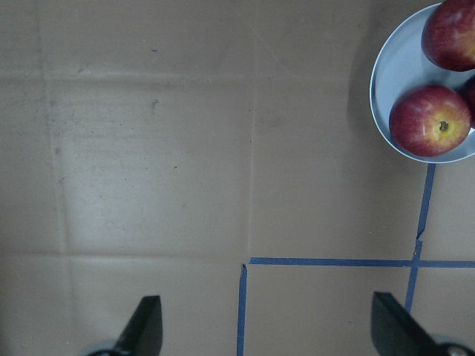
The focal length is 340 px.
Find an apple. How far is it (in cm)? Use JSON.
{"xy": [431, 115], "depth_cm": 35.9}
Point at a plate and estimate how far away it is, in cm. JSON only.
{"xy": [403, 68], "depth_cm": 40.6}
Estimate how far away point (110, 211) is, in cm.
45.1
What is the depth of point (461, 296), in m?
0.489
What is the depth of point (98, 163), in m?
0.435
